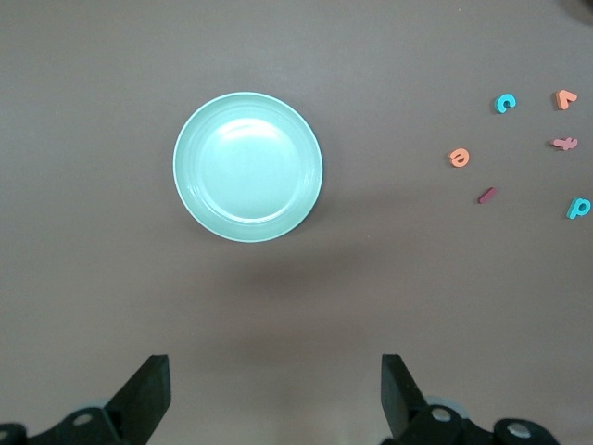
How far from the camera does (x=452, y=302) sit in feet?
1.815

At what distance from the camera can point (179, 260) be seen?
52.7 cm

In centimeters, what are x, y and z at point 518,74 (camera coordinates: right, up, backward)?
(29.4, 20.4, -47.7)

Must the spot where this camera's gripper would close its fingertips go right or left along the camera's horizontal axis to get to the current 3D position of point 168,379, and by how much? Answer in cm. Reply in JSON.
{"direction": "left", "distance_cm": 4.7}

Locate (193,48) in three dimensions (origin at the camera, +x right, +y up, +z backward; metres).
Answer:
(-0.137, 0.230, -0.460)

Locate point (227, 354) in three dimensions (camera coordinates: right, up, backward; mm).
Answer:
(-114, -202, -565)

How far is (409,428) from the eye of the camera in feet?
0.335

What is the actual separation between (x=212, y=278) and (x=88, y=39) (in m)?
0.356

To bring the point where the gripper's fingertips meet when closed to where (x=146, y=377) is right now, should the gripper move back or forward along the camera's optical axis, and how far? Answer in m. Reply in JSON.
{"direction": "back", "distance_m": 0.035}

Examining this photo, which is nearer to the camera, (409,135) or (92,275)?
(409,135)

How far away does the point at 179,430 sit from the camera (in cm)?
59.6

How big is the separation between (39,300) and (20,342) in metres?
0.080

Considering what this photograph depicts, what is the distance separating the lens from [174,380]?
0.573 m

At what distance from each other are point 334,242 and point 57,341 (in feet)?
1.495

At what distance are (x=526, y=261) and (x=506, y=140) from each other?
188 mm

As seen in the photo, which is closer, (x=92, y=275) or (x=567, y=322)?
(x=92, y=275)

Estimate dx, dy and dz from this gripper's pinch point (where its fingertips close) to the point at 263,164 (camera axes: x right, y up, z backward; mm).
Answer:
(-39, 147, -328)

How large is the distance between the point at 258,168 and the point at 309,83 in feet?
0.431

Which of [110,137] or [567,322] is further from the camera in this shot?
[567,322]

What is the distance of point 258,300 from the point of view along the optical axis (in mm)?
545

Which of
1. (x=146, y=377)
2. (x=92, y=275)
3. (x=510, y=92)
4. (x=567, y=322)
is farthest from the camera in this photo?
(x=567, y=322)

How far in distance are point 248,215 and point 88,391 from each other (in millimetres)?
396

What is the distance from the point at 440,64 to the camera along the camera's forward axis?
0.472 metres

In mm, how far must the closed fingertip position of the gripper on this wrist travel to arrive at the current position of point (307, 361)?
435

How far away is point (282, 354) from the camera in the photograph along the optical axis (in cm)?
56.7

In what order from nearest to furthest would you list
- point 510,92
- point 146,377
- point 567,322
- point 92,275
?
point 146,377
point 510,92
point 92,275
point 567,322

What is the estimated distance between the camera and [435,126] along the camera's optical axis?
49.0cm
